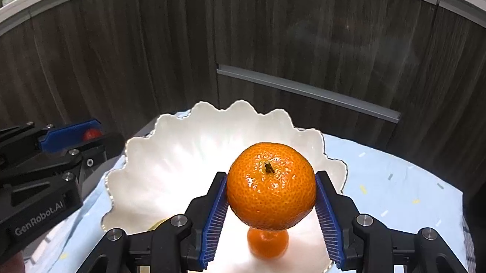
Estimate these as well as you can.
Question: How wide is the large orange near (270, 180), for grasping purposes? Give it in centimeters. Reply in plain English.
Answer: The width of the large orange near (270, 180) is 4.2 cm.

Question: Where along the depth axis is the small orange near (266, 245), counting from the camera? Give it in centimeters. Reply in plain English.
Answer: The z-distance from the camera to the small orange near (266, 245) is 20.7 cm.

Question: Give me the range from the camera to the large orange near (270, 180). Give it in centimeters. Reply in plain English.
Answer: The large orange near (270, 180) has a depth from the camera of 9.7 cm.

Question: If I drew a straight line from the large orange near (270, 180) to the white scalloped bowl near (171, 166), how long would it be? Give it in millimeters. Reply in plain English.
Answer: In the real scene, the large orange near (270, 180) and the white scalloped bowl near (171, 166) are separated by 249 mm, point to point.

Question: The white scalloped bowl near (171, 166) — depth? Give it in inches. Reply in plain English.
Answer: In this image, the depth of the white scalloped bowl near (171, 166) is roughly 11.7 in.

